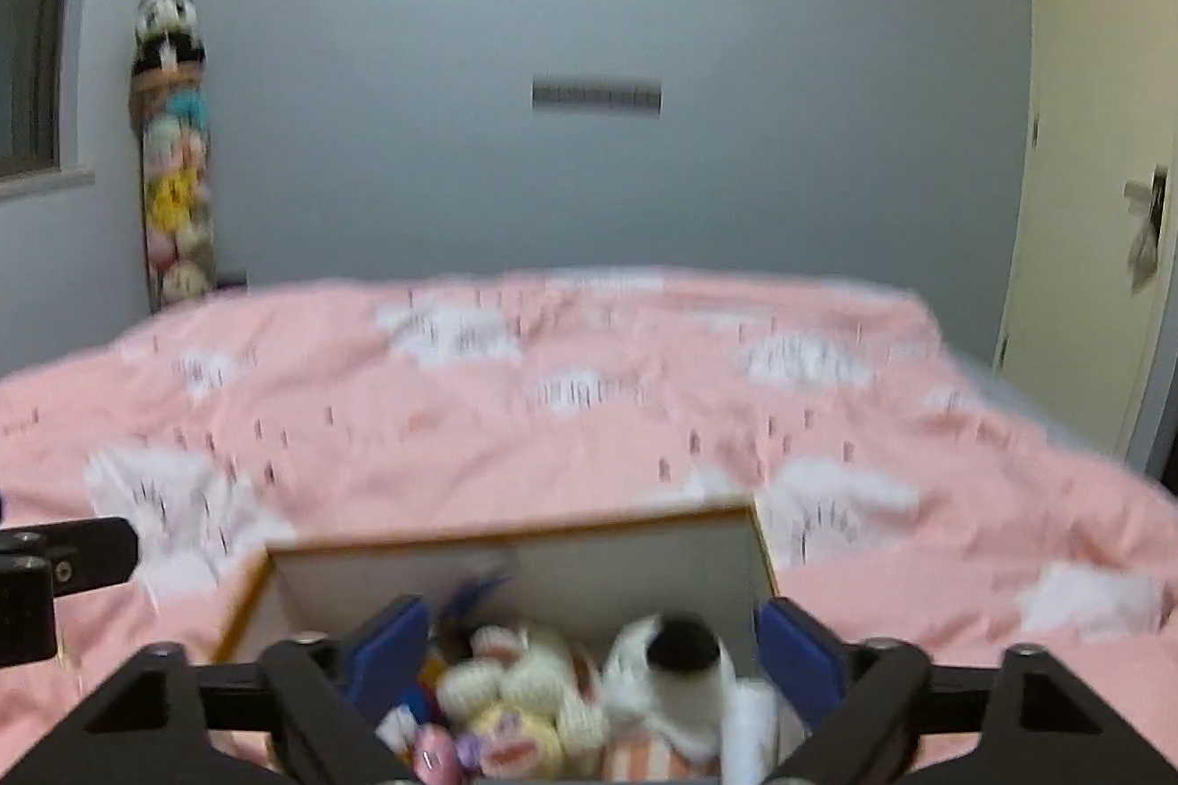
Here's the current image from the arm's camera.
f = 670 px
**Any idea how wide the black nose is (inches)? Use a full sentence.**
The real-world width of the black nose is close to 1.3 inches.

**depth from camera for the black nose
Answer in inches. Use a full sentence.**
The distance between the lens and the black nose is 12.0 inches.

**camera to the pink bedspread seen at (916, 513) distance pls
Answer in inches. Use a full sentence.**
The z-distance from the camera to the pink bedspread is 18.7 inches.

